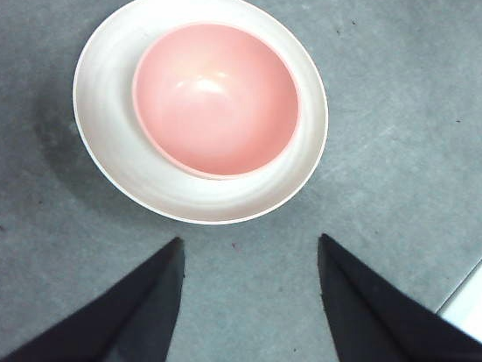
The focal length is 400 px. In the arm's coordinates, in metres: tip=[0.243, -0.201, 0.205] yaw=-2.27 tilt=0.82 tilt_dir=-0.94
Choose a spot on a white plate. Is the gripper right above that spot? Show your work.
White plate: pixel (116, 143)
Where the gripper would land: (191, 298)
Offset right in the image ≈ -0.063 m
Offset up in the image ≈ 0.104 m
Image right, in the arm's axes = (cos(yaw), sin(yaw)) = (cos(-2.27), sin(-2.27)) = (-0.644, -0.765)
Image up, in the arm's axes = (-sin(yaw), cos(yaw)) = (0.765, -0.644)
Move = offset right × image right + offset up × image up = -0.063 × (-0.644, -0.765) + 0.104 × (0.765, -0.644) = (0.120, -0.019) m
Goal = tip + move = (0.243, -0.201) + (0.120, -0.019) = (0.363, -0.220) m
Distance to move = √(0.120² + (-0.019)²) = 0.121 m
Lined up (within 0.02 m)? 0.121 ≥ 0.02, so no
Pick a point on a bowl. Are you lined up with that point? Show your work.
Bowl: pixel (215, 96)
Where the gripper would land: (191, 298)
Offset right in the image ≈ 0.010 m
Offset up in the image ≈ 0.161 m
Image right, in the arm's axes = (cos(yaw), sin(yaw)) = (cos(-2.27), sin(-2.27)) = (-0.644, -0.765)
Image up, in the arm's axes = (-sin(yaw), cos(yaw)) = (0.765, -0.644)
Move = offset right × image right + offset up × image up = 0.010 × (-0.644, -0.765) + 0.161 × (0.765, -0.644) = (0.117, -0.111) m
Goal = tip + move = (0.243, -0.201) + (0.117, -0.111) = (0.360, -0.312) m
Distance to move = √(0.117² + (-0.111)²) = 0.161 m
Lined up (within 0.02 m)? 0.161 ≥ 0.02, so no
